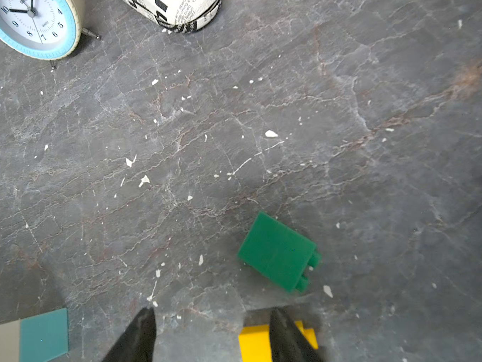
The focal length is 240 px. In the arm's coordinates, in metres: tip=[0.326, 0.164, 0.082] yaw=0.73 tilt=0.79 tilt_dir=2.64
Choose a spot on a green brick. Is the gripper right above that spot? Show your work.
Green brick: pixel (275, 249)
Where the gripper would land: (249, 292)
Offset right in the picture: about 0.020 m
Offset up in the picture: about 0.027 m
Picture right, in the arm's axes = (cos(yaw), sin(yaw)) = (cos(0.73), sin(0.73)) = (0.745, 0.667)
Picture up, in the arm's axes = (-sin(yaw), cos(yaw)) = (-0.667, 0.745)
Move = offset right * picture right + offset up * picture up = 0.020 * (0.745, 0.667) + 0.027 * (-0.667, 0.745) = (-0.003, 0.033) m
Target = tip + move = (0.326, 0.164) + (-0.003, 0.033) = (0.323, 0.197) m
Distance to move = sqrt((-0.003)^2 + 0.033^2) = 0.033 m
Lined up (within 0.02 m)? 0.033 >= 0.02, so no
